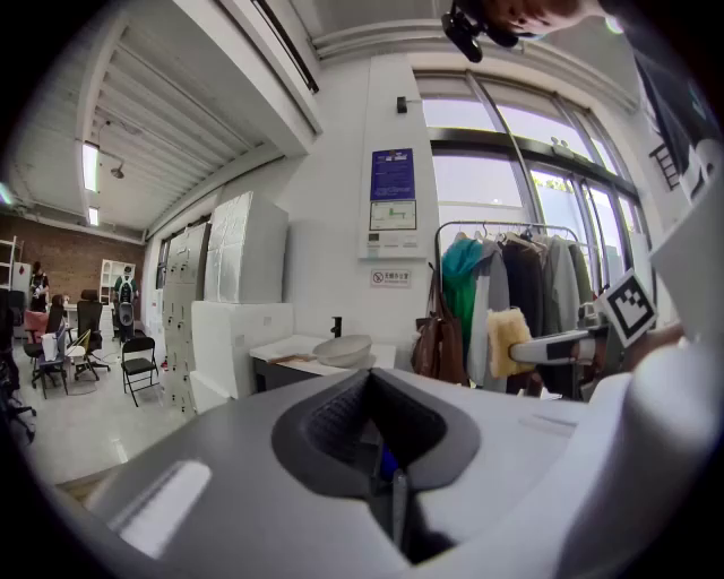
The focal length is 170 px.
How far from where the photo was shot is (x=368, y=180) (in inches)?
43.87

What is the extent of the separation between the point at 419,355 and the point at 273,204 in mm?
1322

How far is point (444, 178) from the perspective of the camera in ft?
4.40

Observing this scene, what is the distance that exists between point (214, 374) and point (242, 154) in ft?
7.48

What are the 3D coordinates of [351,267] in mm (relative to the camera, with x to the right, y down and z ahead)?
(-88, -142, 1133)

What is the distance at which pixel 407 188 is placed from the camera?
3.396ft

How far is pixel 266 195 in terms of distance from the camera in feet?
4.59

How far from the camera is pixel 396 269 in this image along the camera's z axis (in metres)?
1.06

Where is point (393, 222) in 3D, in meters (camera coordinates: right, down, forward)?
(0.184, -0.426, 1.043)

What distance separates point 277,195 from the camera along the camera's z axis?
1.36 metres

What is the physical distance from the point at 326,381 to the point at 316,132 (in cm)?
208.5

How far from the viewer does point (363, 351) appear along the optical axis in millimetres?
750

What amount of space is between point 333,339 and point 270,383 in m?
0.41

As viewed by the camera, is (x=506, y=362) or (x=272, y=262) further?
(x=272, y=262)

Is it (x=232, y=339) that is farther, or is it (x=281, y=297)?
(x=281, y=297)

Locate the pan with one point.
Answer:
(342, 350)

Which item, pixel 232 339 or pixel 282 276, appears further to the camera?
pixel 282 276

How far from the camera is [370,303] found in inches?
42.65
